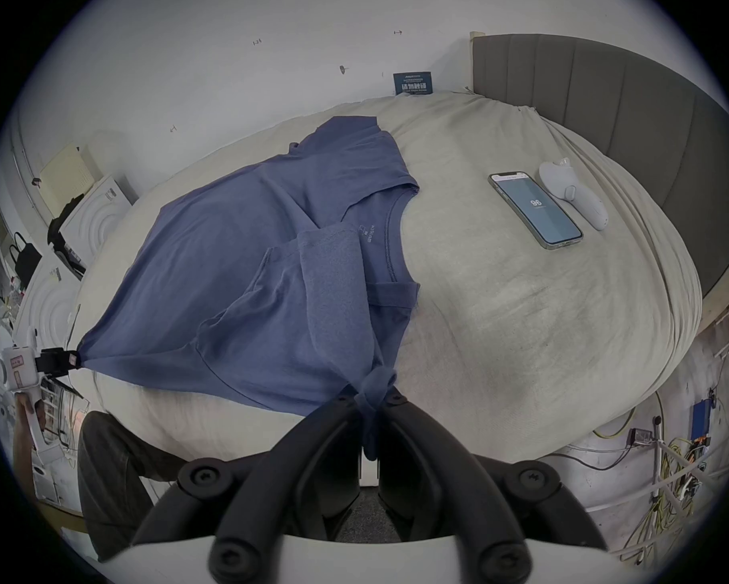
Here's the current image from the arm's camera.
In camera coordinates, the spot at pixel x=432, y=323 has a depth of 0.175 m.
The spot at pixel x=432, y=323 and the spot at pixel x=500, y=308 sit about 0.061 m from each other.
In camera coordinates, the spot at pixel x=319, y=281 has a depth of 0.177 m.
Along the camera's viewing axis, the spot at pixel x=206, y=450 is 0.148 m out.
The spot at pixel x=206, y=450 and the spot at pixel x=452, y=290 are 0.277 m apart.
Between the spot at pixel x=461, y=394 and the spot at pixel x=500, y=308, the one that comes first in depth is the spot at pixel x=461, y=394.
Checking the spot at pixel x=452, y=290 against the spot at pixel x=375, y=450, the farther from the camera turns out to be the spot at pixel x=452, y=290.
From the spot at pixel x=319, y=281 to the spot at pixel x=375, y=450 it is 0.127 m.
